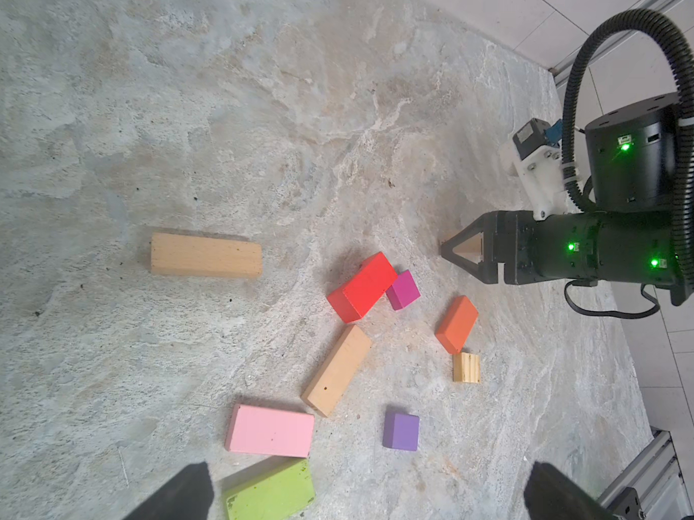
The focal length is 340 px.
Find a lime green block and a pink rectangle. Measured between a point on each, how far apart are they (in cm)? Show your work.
Lime green block: at (276, 495), depth ≈ 24.1 cm
Pink rectangle: at (262, 429), depth ≈ 24.5 cm
Difference across the image ≈ 4.3 cm
Depth difference = 24.5 − 24.1 = 0.4 cm
Total distance = √(difference across the image² + depth difference²) = √(4.3² + 0.4²) = 4.3 cm
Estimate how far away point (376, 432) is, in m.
0.312
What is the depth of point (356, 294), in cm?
29.6
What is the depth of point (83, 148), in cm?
23.3
